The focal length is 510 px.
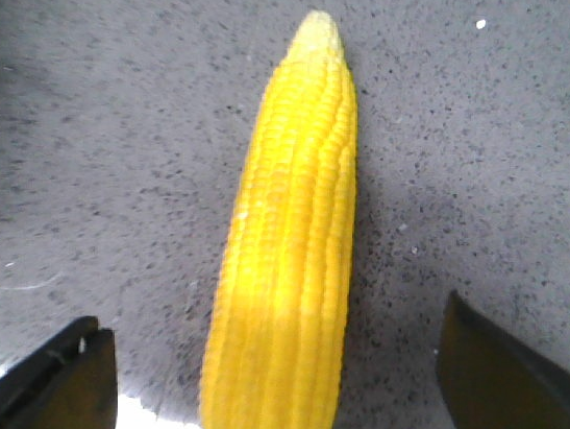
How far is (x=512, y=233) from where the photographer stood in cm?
23.8

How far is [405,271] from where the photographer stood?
0.755ft

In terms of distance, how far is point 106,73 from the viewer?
0.240 m

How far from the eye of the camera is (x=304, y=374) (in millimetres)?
177

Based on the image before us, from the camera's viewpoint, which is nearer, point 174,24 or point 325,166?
point 325,166

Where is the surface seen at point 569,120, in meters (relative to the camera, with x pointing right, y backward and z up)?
(0.136, -0.253, 0.045)

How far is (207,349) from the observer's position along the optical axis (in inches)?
7.12

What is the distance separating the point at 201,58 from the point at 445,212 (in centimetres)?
13.5

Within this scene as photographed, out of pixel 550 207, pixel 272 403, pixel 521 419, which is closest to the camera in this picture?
pixel 521 419

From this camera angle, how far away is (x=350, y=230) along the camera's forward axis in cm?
20.2

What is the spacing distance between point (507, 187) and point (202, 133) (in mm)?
143

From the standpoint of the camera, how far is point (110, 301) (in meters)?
0.217

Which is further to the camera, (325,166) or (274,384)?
(325,166)

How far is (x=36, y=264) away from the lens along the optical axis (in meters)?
0.218

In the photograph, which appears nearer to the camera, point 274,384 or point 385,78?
point 274,384

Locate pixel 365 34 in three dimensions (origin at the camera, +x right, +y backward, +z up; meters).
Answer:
(0.039, -0.255, 0.088)

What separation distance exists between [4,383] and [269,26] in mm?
210

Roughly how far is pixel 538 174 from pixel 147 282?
185mm

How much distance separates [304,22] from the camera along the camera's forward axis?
0.223 metres

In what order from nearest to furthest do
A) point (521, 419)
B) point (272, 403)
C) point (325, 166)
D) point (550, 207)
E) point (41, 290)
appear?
point (521, 419) → point (272, 403) → point (325, 166) → point (41, 290) → point (550, 207)

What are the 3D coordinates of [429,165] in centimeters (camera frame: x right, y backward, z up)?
(6.7, -24.2, 2.3)

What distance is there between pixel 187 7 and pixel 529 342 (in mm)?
220

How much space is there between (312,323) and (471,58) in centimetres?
16.0
